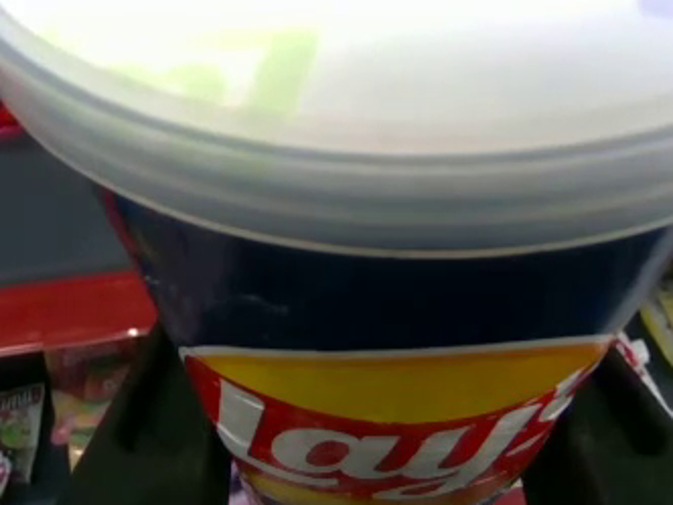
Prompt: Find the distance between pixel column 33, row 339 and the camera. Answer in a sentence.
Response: It's roughly 35.6 cm from the lens.

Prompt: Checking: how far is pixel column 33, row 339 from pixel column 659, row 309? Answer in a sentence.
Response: My estimate is 80.2 cm.

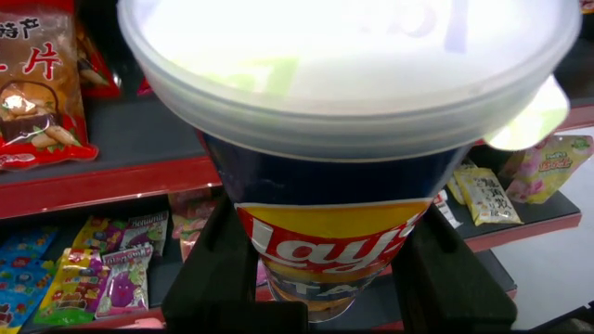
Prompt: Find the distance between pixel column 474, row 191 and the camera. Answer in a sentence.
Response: It's roughly 84.4 cm from the lens.

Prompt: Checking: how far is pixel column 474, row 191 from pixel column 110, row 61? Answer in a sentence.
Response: My estimate is 90.5 cm.

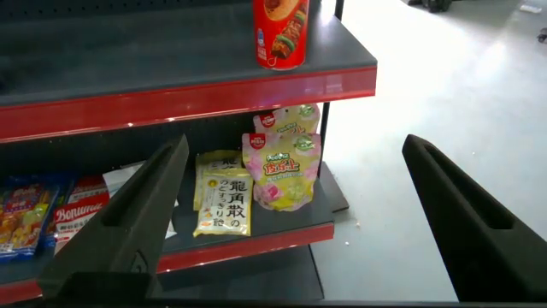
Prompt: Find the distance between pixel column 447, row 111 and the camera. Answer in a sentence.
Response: It's roughly 179.5 cm from the lens.

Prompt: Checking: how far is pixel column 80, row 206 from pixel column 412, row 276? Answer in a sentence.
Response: My estimate is 114.7 cm.

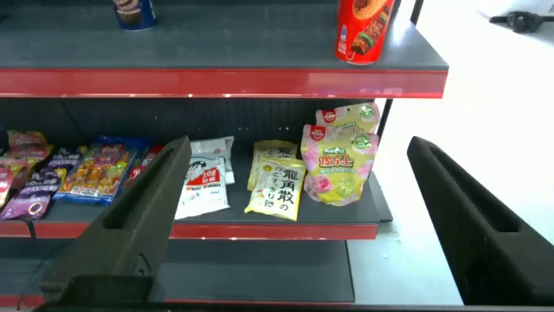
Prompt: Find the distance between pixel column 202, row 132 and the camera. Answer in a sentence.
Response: It's roughly 88.0 cm from the lens.

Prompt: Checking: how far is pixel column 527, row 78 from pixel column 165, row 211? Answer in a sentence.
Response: My estimate is 276.3 cm.

